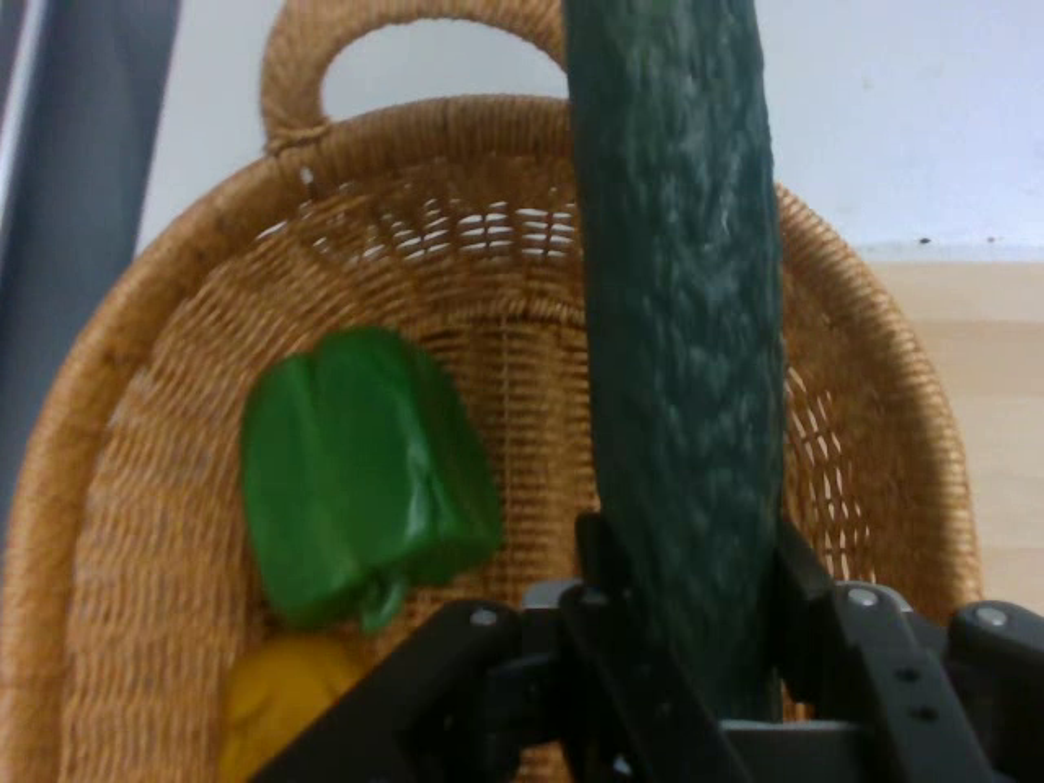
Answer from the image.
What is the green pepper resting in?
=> The green pepper is resting in a round woven basket with a handle.
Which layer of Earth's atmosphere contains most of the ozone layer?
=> The stratosphere contains most of the ozone layer.
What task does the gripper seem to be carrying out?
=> It seems to be moving a long, dark green vegetable into or out of a container.
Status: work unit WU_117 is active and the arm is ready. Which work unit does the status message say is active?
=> The active work unit is WU_117.
What's the grasp width for the green pepper seen at 367,472?
=> I'd say 3.0 inches.
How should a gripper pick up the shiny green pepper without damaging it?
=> It should close gently around the sides, because the hollow pepper can be crushed by a hard squeeze.
